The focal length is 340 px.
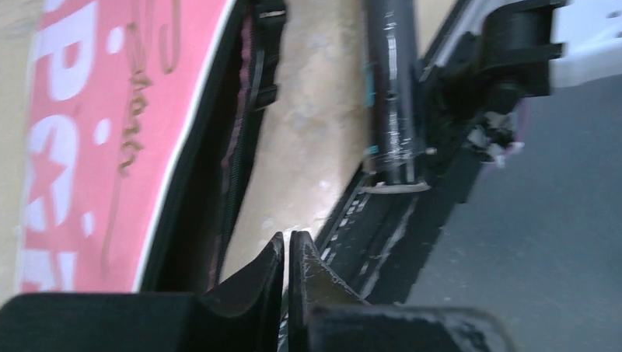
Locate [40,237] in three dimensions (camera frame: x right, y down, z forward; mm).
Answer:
(-225, 51, 274)

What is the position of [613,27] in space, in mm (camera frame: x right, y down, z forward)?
(238, -117, 263)

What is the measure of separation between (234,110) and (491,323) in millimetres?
206

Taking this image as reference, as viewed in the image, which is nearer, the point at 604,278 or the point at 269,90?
the point at 269,90

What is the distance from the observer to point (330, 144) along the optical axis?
1.271 ft

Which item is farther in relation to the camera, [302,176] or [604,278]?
[604,278]

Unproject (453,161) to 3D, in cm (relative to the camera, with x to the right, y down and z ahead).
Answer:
(17.9, -1.8, 41.9)

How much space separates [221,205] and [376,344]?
199mm

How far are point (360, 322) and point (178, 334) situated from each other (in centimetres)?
1.7

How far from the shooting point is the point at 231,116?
8.59 inches

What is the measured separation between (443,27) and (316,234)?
33.0 cm

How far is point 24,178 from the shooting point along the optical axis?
0.303 m

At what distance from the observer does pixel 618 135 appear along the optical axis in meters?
0.504

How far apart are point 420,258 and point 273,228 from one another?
175 mm

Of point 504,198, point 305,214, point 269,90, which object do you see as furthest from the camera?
point 504,198

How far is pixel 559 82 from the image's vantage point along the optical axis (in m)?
0.296

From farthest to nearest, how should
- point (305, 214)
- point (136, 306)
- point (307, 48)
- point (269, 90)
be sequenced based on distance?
point (307, 48) > point (305, 214) > point (269, 90) > point (136, 306)

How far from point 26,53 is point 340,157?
0.328 metres

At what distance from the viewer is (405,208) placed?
393mm

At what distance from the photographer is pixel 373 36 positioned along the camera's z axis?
0.369 metres

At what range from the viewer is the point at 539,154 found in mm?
458

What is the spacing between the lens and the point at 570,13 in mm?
284

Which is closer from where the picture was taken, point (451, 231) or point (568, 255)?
point (451, 231)
